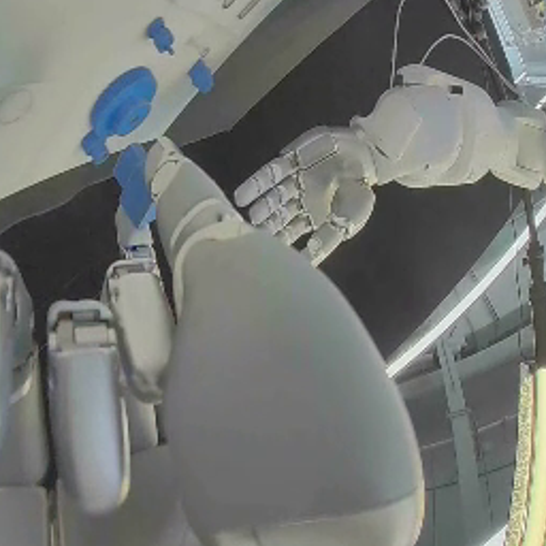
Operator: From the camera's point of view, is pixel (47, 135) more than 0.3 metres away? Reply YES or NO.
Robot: NO
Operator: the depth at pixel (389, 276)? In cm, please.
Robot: 116.0 centimetres
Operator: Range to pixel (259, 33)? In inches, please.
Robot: 11.9 inches
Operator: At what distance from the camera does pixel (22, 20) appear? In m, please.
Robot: 0.062 metres
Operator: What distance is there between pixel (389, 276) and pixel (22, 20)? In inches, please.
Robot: 48.8 inches
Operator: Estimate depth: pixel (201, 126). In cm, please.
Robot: 51.2 centimetres
